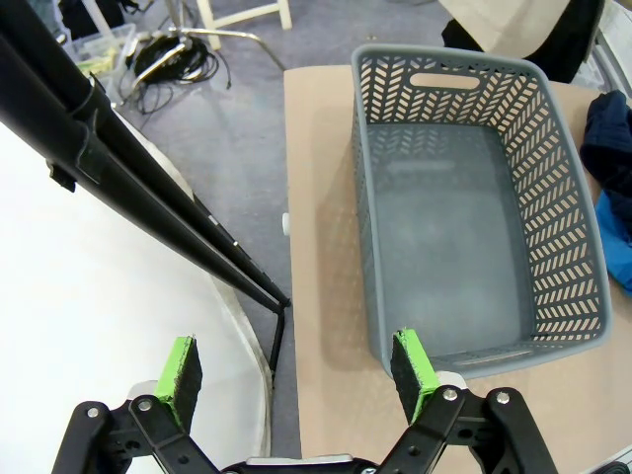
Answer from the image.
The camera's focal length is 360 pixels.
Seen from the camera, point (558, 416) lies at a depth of 12.8 inches.
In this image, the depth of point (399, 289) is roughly 14.6 inches.
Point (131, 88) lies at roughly 59.5 inches from the camera.
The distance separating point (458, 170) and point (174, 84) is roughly 62.2 inches.
